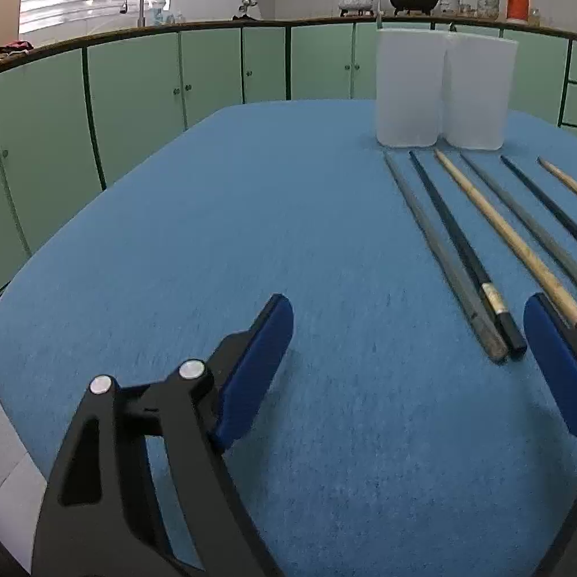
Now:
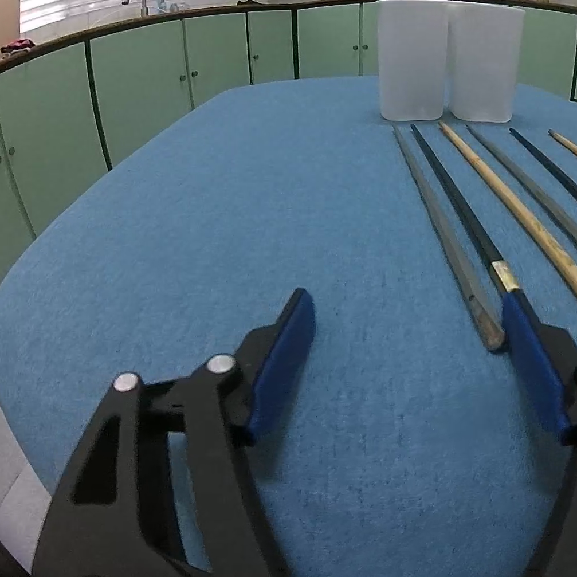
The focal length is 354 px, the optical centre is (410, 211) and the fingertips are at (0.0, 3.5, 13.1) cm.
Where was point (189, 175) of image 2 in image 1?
[191, 194]
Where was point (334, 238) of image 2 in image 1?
[339, 261]
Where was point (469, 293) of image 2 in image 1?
[471, 311]
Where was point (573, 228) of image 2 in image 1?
[560, 253]
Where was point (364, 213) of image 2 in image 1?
[364, 237]
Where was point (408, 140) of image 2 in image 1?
[402, 167]
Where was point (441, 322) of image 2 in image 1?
[442, 337]
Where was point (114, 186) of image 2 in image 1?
[110, 203]
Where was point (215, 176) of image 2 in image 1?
[216, 197]
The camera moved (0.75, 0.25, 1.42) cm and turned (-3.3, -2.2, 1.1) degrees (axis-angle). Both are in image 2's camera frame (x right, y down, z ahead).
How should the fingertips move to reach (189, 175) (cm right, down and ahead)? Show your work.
In image 1: (191, 194)
Lens distortion: too large to triangulate
Estimated depth: about 23.1 cm
Right of the camera: about -16.8 cm
Down from the camera: about -2.8 cm
Offset = (right, down, depth) - fingertips = (-16.8, -2.8, 23.1) - (0.0, 3.5, 13.1) = (-16.8, -6.3, 10.0) cm
Between the fingers? no
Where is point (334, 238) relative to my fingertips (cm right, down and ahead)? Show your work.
In image 1: (339, 261)
Lens distortion: small
Corrected for the turn = (339, 261) rotated by (3.3, 2.2, -1.1) degrees = (354, 241)
Parallax in x = 354 - 334 = 20 px
Pixels from centre = 354 - 410 = -56 px
Depth = (focal length * move right - pixels from centre * move ahead) / parallax = (354 * 0.75 - (-56) * 1.42) / 20 = (265.5 - (-79.52)) / 20 = 345.02 / 20 = 17.3 cm
Right of the camera = (x - centre x) * depth / focal length = (334 - 410) * 17.3 / 354 = -3.7 cm
Down from the camera = (y - centre y) * depth / focal length = (238 - 211) * 17.3 / 354 = 1.3 cm
Offset = (right, down, depth) - fingertips = (-3.7, 1.3, 17.3) - (0.0, 3.5, 13.1) = (-3.7, -2.2, 4.2) cm
Between the fingers? no
